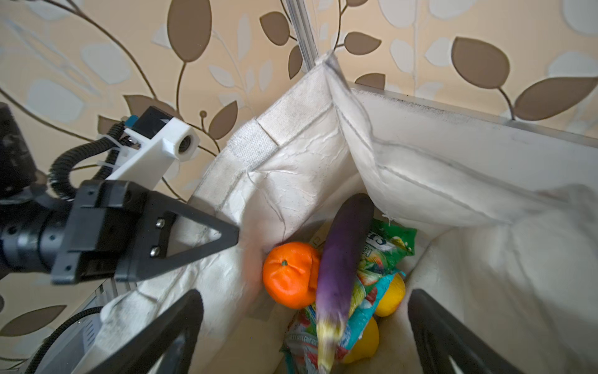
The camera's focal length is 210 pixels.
Question: left/right distance from the fingertips to the purple eggplant located at (x=343, y=259)
Answer: My estimate is 3.7 cm right.

Question: What is the projected distance from the fingertips to the purple eggplant located at (x=343, y=259) along the approach direction?
Answer: 8.7 cm in the pointing direction.

